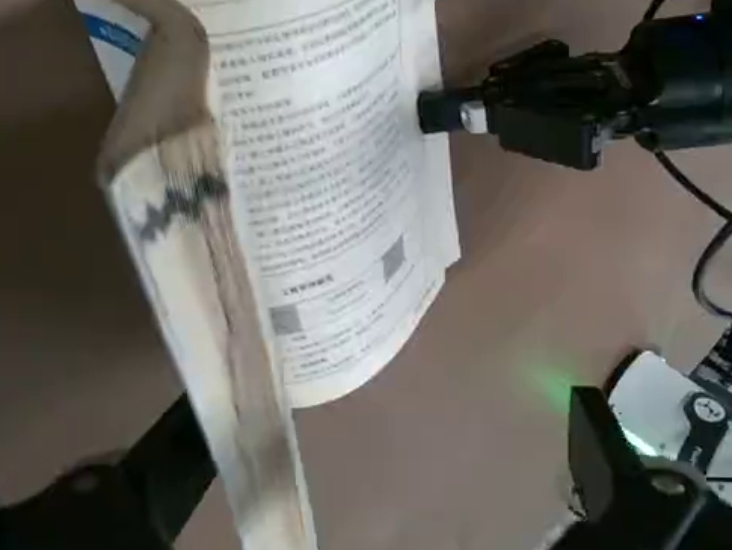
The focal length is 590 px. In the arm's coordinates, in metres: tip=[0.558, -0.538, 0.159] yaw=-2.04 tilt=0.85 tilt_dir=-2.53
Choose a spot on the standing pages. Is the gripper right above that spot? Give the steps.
Standing pages: pixel (219, 348)
Spot straight below the gripper: (160, 198)
Gap right in the image ≈ -0.045 m, after correcting for the viewing angle (in raw pixels, the point is right of the landing spot)
Gap up in the image ≈ 0.046 m, after correcting for the viewing angle (in raw pixels, the point is below the landing spot)
Image right, in the arm's axes = (cos(yaw), sin(yaw)) = (cos(-2.04), sin(-2.04)) = (-0.452, -0.892)
Image up, in the arm's axes = (-sin(yaw), cos(yaw)) = (0.892, -0.452)
Move = gap right × image right + gap up × image up = -0.045 × (-0.452, -0.892) + 0.046 × (0.892, -0.452) = (0.061, 0.019) m
New position = tip + move = (0.558, -0.538) + (0.061, 0.019) = (0.619, -0.519) m
Distance to move = √(0.061² + 0.019²) = 0.064 m
Lined up (within 0.02 m)? 0.064 ≥ 0.02, so no
